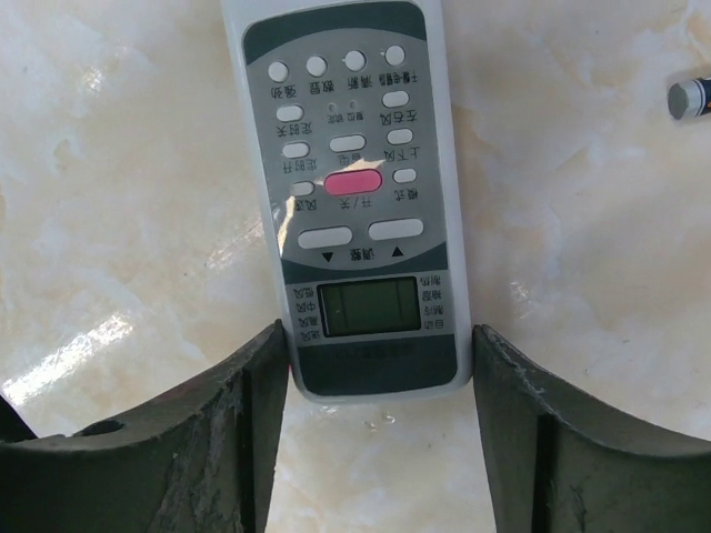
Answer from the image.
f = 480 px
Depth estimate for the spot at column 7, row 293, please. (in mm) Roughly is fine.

around 165 millimeters

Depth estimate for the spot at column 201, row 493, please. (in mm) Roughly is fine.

around 76 millimeters

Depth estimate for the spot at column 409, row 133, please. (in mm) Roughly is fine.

around 120 millimeters

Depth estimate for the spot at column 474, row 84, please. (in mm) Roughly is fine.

around 131 millimeters

